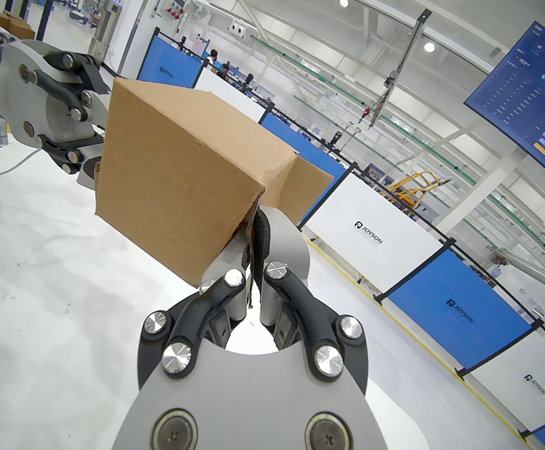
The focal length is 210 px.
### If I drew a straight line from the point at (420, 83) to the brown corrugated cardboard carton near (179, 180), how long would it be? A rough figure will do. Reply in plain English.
Best guess: 19 feet.

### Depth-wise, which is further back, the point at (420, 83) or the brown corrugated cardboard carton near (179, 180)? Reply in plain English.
Probably the point at (420, 83).

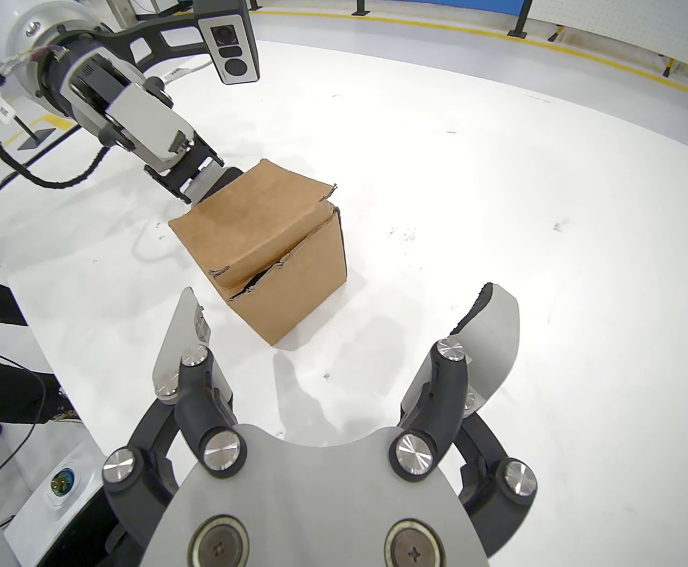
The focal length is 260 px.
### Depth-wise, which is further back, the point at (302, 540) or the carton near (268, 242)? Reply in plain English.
Probably the carton near (268, 242).

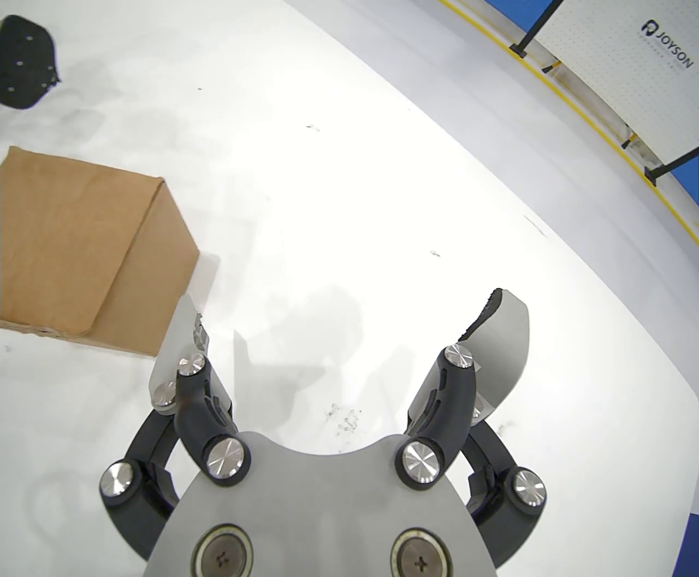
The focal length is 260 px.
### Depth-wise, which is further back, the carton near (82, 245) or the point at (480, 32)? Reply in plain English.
Probably the point at (480, 32).

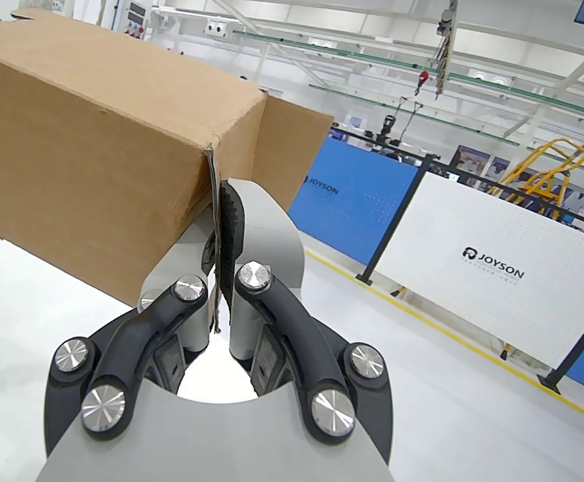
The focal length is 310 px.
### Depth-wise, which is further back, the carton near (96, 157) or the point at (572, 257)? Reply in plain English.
Probably the point at (572, 257).

